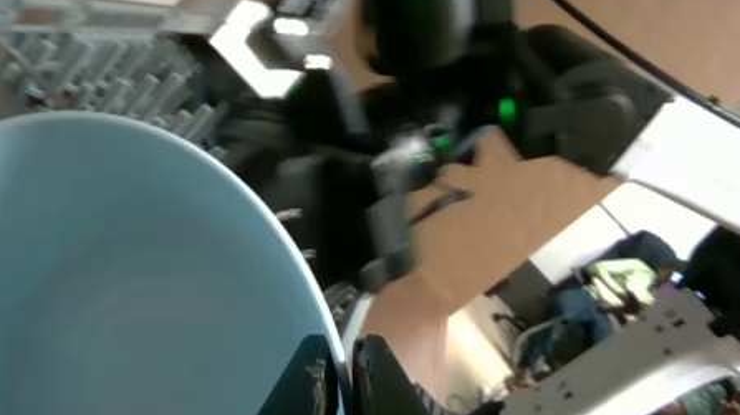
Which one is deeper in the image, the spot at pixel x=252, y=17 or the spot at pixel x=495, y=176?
The spot at pixel x=495, y=176.

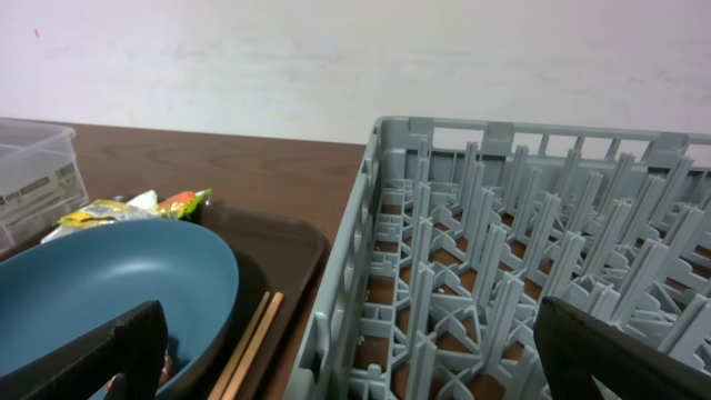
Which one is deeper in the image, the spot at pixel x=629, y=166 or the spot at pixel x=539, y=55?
The spot at pixel x=539, y=55.

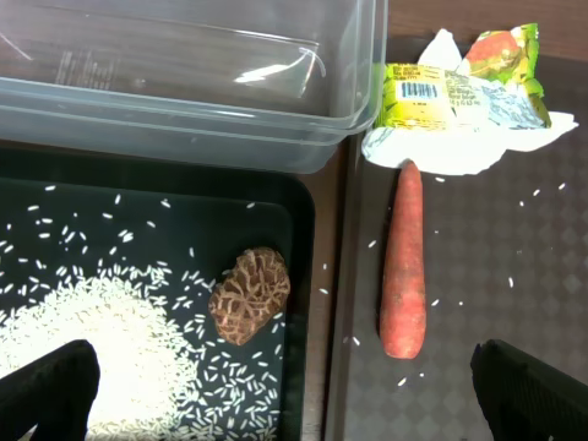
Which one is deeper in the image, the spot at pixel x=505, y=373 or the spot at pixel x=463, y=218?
The spot at pixel x=463, y=218.

